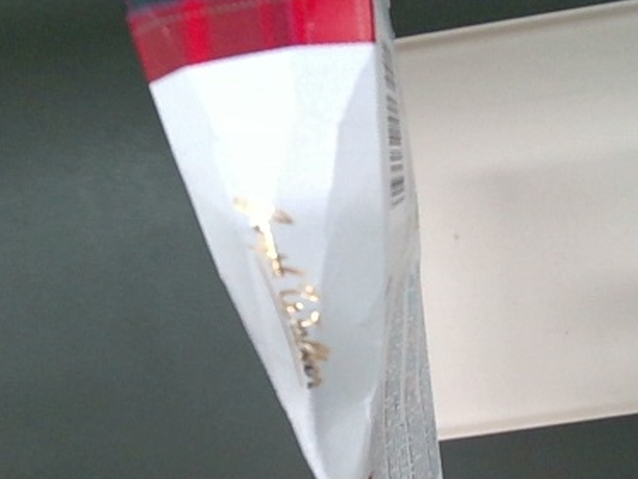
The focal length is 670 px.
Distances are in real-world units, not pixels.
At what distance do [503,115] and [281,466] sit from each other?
28.9 cm

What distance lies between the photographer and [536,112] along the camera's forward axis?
17.07 inches

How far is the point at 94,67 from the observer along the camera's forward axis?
0.485 m

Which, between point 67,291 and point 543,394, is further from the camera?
point 67,291

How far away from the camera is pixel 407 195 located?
130 mm

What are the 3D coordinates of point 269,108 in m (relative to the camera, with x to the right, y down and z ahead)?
(-0.008, -0.021, 0.114)

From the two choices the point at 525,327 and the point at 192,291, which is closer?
the point at 525,327

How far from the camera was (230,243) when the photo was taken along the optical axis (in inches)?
4.59

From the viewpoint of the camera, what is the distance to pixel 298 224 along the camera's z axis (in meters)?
0.115

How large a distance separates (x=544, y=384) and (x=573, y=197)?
5.07 inches

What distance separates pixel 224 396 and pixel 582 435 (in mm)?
255

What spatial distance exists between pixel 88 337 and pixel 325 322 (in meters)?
0.414

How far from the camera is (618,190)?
42.5cm

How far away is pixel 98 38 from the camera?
1.589 ft

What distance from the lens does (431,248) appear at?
1.470 ft

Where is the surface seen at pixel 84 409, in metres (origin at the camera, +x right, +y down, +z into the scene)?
(-0.169, 0.124, 0.495)

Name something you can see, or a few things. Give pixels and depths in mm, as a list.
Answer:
- long red-and-white cardboard cookie box (307,255): 115 mm

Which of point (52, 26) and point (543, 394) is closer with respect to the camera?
point (543, 394)
